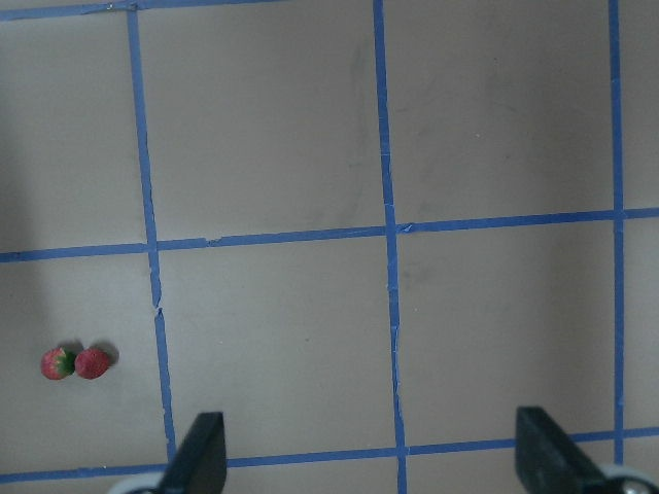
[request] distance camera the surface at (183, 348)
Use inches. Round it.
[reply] 20
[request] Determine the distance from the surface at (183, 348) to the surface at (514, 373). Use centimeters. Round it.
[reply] 35
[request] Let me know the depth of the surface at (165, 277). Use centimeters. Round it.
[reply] 49
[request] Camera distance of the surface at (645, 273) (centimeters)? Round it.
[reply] 50
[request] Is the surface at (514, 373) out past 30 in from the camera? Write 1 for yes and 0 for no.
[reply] 0
